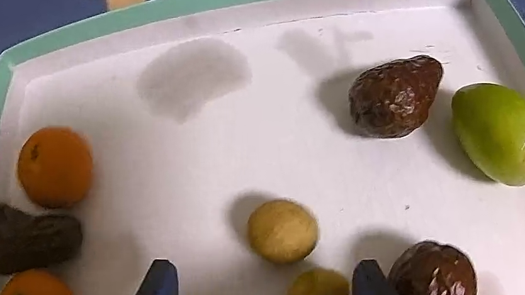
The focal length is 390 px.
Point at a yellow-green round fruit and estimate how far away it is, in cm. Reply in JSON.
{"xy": [282, 232], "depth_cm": 13.7}
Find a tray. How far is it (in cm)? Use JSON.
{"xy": [209, 102], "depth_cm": 18.5}
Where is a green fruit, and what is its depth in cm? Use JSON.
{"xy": [500, 130], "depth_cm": 13.4}
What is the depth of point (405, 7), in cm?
19.8
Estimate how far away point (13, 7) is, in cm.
23.9
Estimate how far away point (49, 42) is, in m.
0.186
